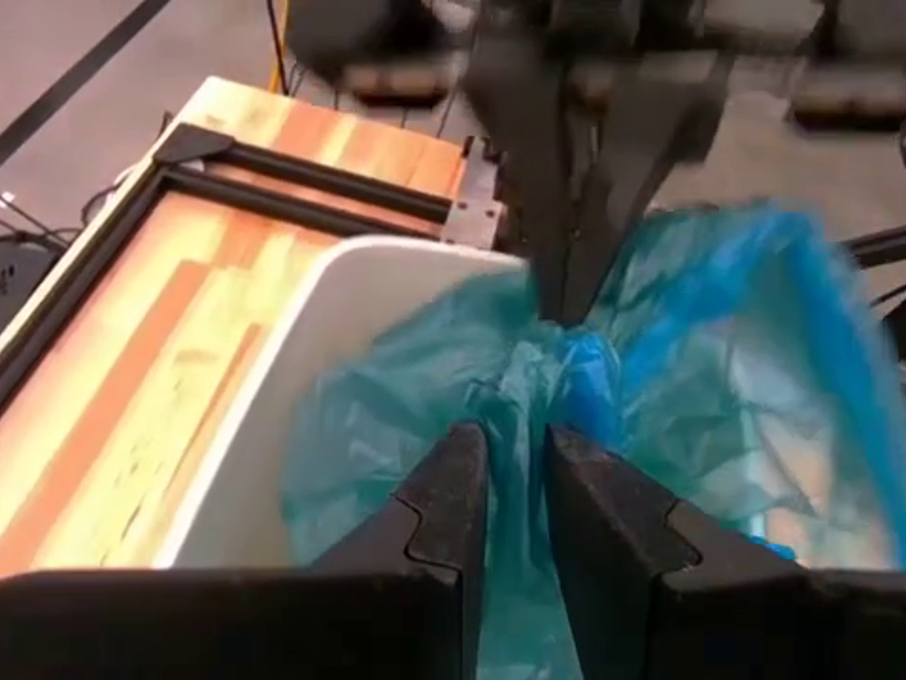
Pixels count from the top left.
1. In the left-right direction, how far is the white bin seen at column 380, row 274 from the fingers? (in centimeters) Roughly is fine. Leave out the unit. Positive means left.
5
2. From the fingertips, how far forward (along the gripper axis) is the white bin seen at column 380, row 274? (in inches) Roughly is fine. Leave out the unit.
6
